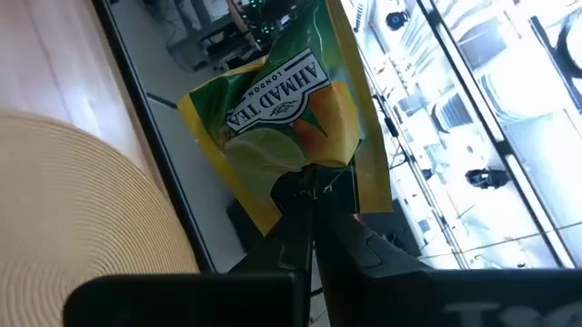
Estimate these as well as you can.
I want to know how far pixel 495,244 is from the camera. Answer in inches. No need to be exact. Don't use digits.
One hundred twenty-two inches.
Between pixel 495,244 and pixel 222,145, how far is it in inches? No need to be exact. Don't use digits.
One hundred fifty-one inches.
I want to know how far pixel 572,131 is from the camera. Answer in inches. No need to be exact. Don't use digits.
Ninety inches.
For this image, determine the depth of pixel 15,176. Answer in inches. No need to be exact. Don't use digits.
Ten inches.
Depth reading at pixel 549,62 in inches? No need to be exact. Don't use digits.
Eighty-two inches.
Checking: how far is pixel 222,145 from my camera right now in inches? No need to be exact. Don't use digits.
Four inches.
